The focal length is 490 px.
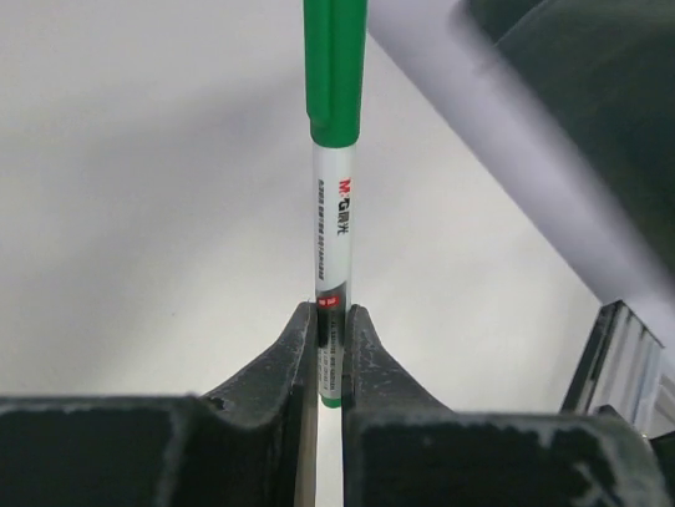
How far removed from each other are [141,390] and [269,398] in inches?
10.58

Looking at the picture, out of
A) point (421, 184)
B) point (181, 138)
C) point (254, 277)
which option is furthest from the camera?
point (421, 184)

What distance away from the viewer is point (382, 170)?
0.543 metres

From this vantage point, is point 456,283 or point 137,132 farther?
point 456,283

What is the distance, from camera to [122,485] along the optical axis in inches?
1.38

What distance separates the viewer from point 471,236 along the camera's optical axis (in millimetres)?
571

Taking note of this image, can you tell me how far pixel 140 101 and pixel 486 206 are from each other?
0.413m

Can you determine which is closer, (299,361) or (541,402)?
(299,361)

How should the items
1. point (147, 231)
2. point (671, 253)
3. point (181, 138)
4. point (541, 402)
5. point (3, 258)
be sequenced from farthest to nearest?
1. point (541, 402)
2. point (181, 138)
3. point (147, 231)
4. point (3, 258)
5. point (671, 253)

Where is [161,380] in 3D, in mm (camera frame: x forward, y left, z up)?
(326, 117, -84)

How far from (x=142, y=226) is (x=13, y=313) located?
103 mm

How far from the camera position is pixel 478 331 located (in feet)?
1.647

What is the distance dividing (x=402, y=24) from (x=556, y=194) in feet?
1.028

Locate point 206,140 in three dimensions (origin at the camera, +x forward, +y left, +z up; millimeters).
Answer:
(439, 116, 101)

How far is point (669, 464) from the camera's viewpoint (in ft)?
1.286

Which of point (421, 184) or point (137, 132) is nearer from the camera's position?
point (137, 132)

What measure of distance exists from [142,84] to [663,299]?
0.686 metres

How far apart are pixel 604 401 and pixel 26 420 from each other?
63.7cm

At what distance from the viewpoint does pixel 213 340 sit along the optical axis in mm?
357

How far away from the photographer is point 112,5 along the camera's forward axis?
0.455 metres

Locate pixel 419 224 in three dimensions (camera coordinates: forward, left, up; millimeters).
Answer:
(531, -90, 31)

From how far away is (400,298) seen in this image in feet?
1.533

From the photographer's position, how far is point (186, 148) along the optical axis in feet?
1.389
